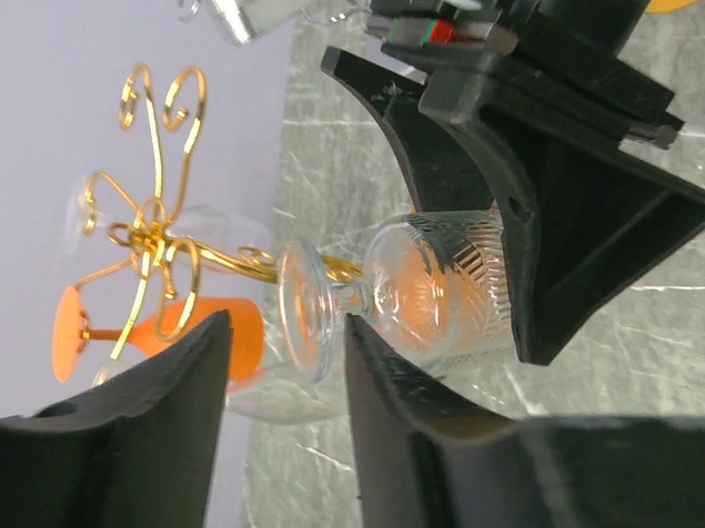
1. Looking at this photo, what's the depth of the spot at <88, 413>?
About 6.9 centimeters
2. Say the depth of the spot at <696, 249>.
About 38.1 centimeters
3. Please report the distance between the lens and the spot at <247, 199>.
About 75.1 centimeters
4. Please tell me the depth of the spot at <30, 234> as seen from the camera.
About 53.6 centimeters
